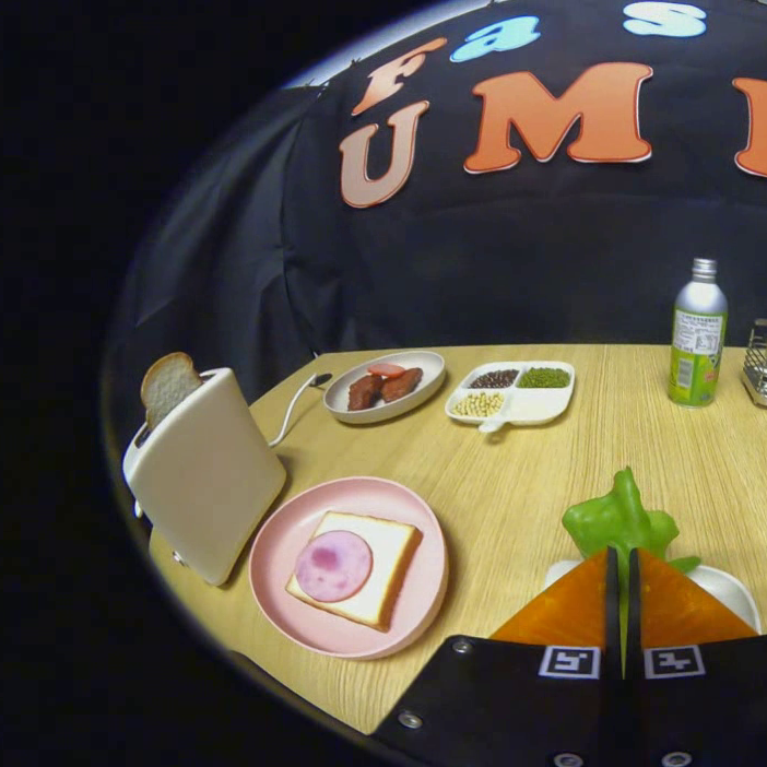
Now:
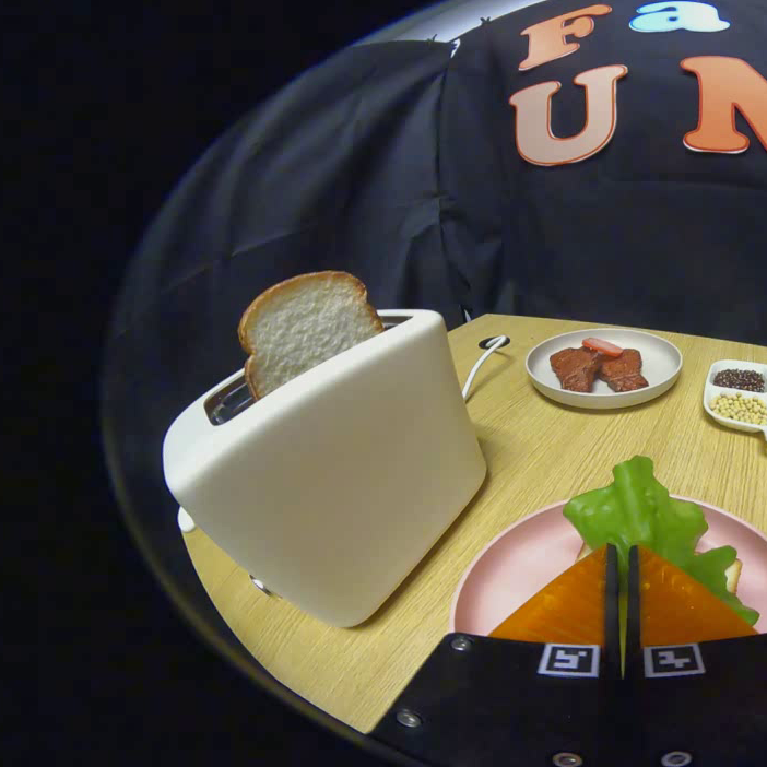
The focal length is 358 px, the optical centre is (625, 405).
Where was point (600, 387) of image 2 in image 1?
[378, 404]
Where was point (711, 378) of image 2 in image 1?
[467, 382]
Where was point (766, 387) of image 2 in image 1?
[514, 382]
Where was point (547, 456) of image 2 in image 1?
[327, 463]
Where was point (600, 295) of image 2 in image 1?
[412, 320]
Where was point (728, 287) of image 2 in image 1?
[512, 295]
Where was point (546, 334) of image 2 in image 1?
[359, 364]
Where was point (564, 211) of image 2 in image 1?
[377, 247]
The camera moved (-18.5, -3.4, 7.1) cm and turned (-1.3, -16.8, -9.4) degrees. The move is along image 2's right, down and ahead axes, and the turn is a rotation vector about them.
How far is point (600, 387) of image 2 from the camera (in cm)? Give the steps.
Same point in image 1: (378, 404)
Lens distortion: too large to triangulate
Depth by eye ≈ 45.5 cm
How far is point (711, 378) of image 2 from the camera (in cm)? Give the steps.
Same point in image 1: (467, 382)
Lens distortion: too large to triangulate
Depth by eye ≈ 46.4 cm
